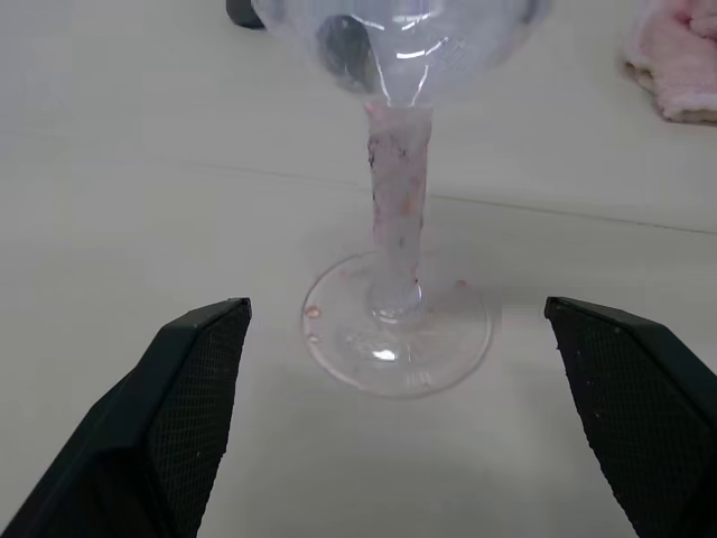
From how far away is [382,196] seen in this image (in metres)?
0.117

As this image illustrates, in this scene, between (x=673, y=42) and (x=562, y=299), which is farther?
(x=673, y=42)

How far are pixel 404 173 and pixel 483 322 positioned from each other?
90mm

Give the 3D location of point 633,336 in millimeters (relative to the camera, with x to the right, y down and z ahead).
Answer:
(47, 11, 74)

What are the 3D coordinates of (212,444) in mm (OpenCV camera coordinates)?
(-25, 30, 75)

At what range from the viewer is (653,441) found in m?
0.066

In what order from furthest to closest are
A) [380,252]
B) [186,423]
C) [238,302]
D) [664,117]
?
[664,117], [380,252], [238,302], [186,423]

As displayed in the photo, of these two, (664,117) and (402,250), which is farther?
(664,117)

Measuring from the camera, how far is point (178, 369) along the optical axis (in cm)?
6.6

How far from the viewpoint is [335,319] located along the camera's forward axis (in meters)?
0.182

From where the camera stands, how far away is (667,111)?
10.79 inches

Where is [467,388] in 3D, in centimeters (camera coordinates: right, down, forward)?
(4.0, 4.2, 15.8)

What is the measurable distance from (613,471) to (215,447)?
6.9 cm

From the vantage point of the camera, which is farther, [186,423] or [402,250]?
[402,250]

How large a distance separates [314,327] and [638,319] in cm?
12.2

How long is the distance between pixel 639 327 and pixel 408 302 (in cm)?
9.7

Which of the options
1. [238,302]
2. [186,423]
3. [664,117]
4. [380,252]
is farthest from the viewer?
[664,117]

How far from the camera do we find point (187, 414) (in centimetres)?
6.6

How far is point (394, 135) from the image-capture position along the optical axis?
102mm

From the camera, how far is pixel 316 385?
0.530 ft

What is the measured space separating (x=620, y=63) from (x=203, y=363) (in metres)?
0.389

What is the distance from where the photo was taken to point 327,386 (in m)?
0.161
